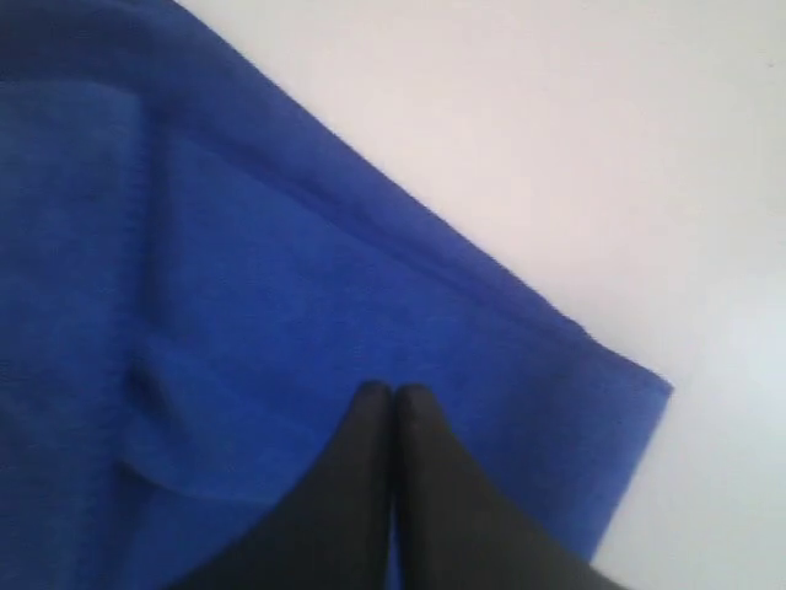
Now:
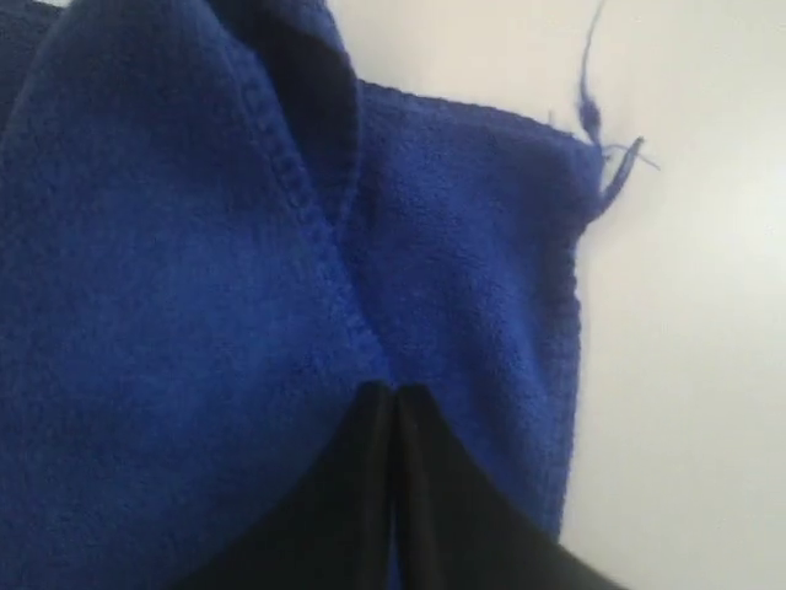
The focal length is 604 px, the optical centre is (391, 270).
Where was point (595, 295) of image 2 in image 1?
out of view
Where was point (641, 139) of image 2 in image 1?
out of view
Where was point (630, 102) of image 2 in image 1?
out of view
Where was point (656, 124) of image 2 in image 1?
out of view
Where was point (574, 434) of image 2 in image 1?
out of view
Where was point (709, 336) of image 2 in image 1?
out of view
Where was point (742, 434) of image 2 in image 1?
out of view
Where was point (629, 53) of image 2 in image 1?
out of view
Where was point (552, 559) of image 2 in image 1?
on the gripper
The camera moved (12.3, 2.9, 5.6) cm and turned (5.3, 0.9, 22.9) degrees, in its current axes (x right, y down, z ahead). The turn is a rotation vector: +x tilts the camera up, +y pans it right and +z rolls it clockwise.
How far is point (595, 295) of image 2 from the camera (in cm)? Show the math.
Match in image 1: out of view, so can't triangulate
Estimated depth ≈ 14.6 cm
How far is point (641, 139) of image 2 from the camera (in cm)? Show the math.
Match in image 1: out of view, so can't triangulate
Estimated depth ≈ 15.4 cm
